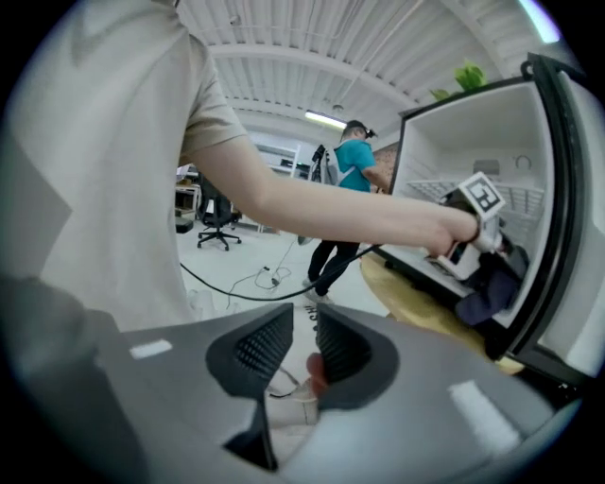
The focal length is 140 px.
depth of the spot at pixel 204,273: 123 centimeters
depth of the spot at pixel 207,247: 176 centimeters
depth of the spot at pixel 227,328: 6 centimeters
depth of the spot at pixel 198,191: 257 centimeters
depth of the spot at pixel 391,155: 229 centimeters
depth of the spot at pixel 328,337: 9 centimeters
